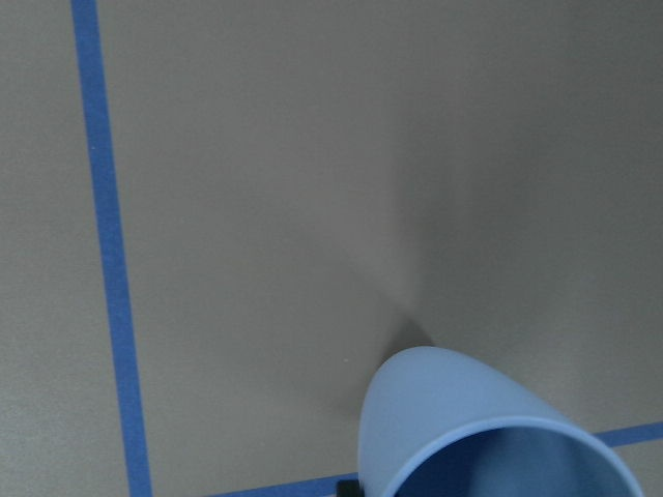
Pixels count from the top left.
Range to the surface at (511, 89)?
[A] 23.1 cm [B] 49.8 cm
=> A
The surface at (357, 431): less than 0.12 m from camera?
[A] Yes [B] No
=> B
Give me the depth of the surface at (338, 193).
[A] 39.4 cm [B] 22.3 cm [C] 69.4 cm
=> B
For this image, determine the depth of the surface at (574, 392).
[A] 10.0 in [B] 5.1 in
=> A
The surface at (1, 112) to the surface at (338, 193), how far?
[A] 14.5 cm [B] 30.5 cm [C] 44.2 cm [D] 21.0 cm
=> A
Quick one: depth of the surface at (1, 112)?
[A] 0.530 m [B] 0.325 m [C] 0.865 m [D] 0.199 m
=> D
